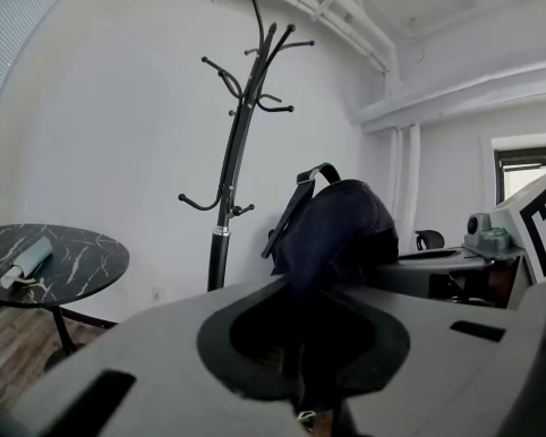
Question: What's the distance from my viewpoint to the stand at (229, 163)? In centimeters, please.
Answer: 45.3cm

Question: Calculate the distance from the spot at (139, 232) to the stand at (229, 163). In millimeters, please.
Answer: 867mm

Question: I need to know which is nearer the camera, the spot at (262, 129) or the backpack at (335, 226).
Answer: The backpack at (335, 226)

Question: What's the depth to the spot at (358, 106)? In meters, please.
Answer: 1.399m

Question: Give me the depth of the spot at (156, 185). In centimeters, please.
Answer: 92.5cm

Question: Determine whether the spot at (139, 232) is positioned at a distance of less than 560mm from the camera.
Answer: No

